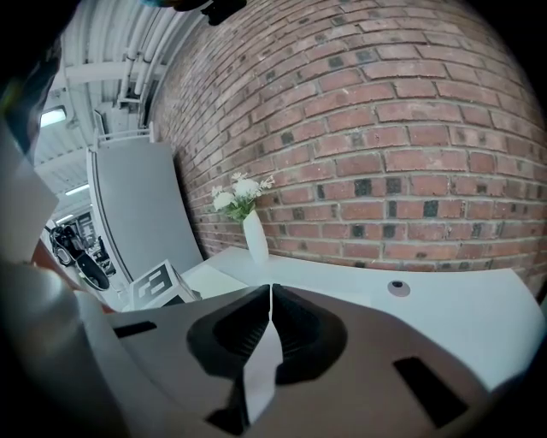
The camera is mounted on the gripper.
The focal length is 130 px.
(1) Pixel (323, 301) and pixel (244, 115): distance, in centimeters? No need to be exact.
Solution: approximately 55 centimeters
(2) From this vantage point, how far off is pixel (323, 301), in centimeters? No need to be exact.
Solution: approximately 8 centimeters
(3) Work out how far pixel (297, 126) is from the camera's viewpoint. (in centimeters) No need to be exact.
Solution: approximately 31 centimeters
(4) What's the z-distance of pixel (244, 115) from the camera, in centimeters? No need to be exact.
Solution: approximately 38 centimeters
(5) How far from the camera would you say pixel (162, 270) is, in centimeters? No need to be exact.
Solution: approximately 12 centimeters
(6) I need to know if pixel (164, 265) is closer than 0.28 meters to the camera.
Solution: yep
